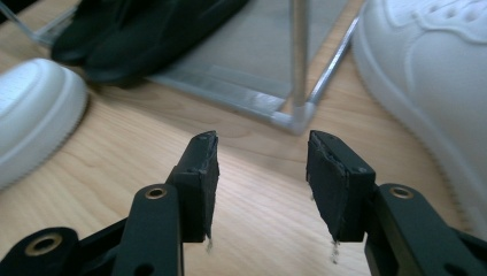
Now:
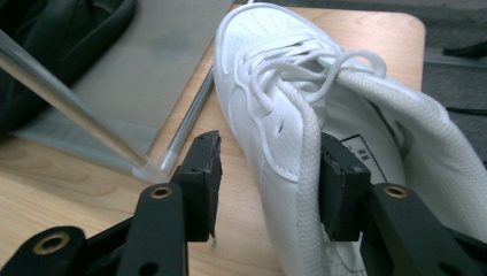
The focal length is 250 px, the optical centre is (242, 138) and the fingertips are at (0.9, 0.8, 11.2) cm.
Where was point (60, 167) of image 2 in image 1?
[191, 110]
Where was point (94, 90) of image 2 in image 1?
[223, 48]
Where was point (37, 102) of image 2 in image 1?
[174, 52]
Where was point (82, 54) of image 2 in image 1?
[214, 16]
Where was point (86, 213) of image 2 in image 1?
[222, 150]
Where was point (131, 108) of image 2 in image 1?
[262, 66]
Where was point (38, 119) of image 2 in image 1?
[170, 68]
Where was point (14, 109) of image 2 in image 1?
[159, 54]
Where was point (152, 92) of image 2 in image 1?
[281, 54]
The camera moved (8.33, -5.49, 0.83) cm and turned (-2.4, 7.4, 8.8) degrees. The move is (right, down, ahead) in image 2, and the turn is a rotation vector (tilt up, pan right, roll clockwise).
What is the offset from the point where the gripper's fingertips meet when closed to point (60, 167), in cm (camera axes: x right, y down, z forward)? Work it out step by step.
Match in image 1: (191, 110)
Lens distortion: small
Without the rotation = (191, 110) rotated by (2.4, -7.4, -8.8) degrees = (151, 109)
Shift in x = 151 - 60 = 91 px
Pixels from centre = 151 - 242 = -91 px
Depth = (focal length · move right - pixels from centre · move ahead) / shift = (250 · 8.33 - (-91) · 0.83) / 91 = (2082.5 - (-75.53)) / 91 = 2158.03 / 91 = 23.7 cm
Right of the camera ≈ -17.4 cm
Down from the camera ≈ 2.8 cm
Offset = (right, down, depth) - fingertips = (-17.4, 2.8, 23.7) - (0.9, 0.8, 11.2) = (-18.3, 2.0, 12.5) cm
Between the fingers? no
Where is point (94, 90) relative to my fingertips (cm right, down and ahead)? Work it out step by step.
Match in image 1: (223, 48)
Lens distortion: small
Without the rotation = (223, 48) rotated by (2.4, -7.4, -8.8) degrees = (175, 41)
Shift in x = 175 - 94 = 81 px
Pixels from centre = 175 - 242 = -67 px
Depth = (focal length · move right - pixels from centre · move ahead) / shift = (250 · 8.33 - (-67) · 0.83) / 81 = (2082.5 - (-55.61)) / 81 = 2138.11 / 81 = 26.4 cm
Right of the camera = (x - centre x) · depth / focal length = (94 - 242) · 26.4 / 250 = -15.6 cm
Down from the camera = (y - centre y) · depth / focal length = (90 - 138) · 26.4 / 250 = -5.1 cm
Offset = (right, down, depth) - fingertips = (-15.6, -5.1, 26.4) - (0.9, 0.8, 11.2) = (-16.5, -5.9, 15.2) cm
Between the fingers? no
